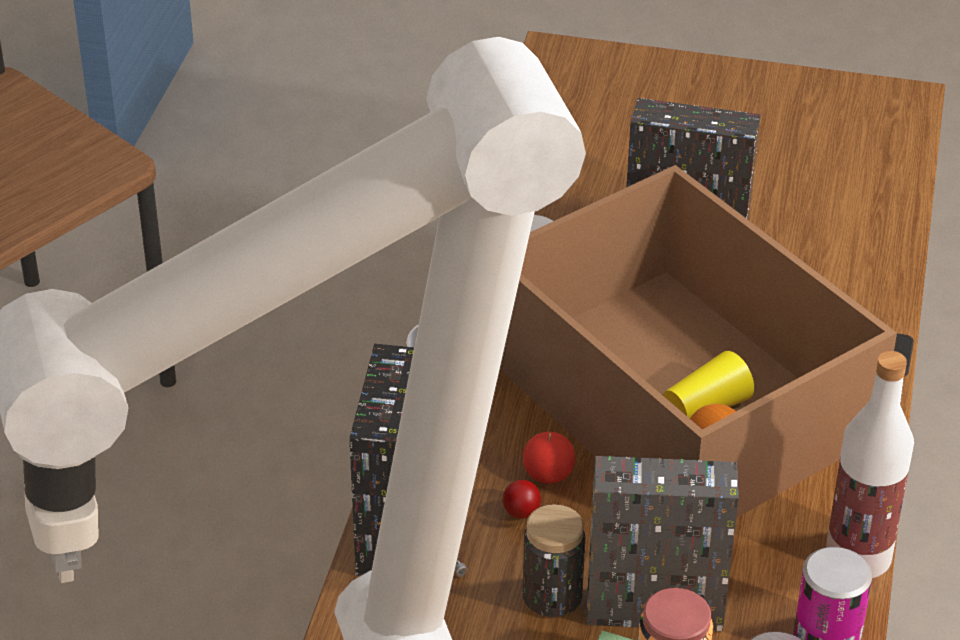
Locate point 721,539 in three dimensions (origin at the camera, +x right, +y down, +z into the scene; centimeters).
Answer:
(25.7, 23.4, 233.5)

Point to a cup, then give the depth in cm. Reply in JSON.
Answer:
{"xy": [713, 385], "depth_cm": 264.8}

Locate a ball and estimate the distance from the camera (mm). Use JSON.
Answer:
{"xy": [521, 499], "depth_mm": 2530}

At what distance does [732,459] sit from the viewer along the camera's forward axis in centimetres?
248.5

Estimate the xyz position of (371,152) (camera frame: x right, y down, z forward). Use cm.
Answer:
(-9.1, -14.1, 184.7)

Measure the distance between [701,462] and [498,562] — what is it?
0.30m

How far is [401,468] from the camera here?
2069mm

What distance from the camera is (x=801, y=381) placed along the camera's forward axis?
249.1 cm

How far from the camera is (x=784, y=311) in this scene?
270.9 centimetres

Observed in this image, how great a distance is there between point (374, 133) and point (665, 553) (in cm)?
208.1

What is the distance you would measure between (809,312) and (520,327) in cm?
35.2

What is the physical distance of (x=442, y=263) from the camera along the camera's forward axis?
191.8 centimetres

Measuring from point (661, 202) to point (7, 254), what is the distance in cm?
106.2

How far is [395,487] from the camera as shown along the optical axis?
2089 millimetres

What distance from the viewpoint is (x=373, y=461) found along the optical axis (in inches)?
93.13

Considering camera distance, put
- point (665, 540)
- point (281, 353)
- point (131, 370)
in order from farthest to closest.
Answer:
point (281, 353) > point (665, 540) > point (131, 370)

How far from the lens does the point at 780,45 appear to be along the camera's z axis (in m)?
4.54

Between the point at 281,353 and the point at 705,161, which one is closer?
the point at 705,161

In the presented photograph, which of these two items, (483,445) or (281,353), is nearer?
(483,445)
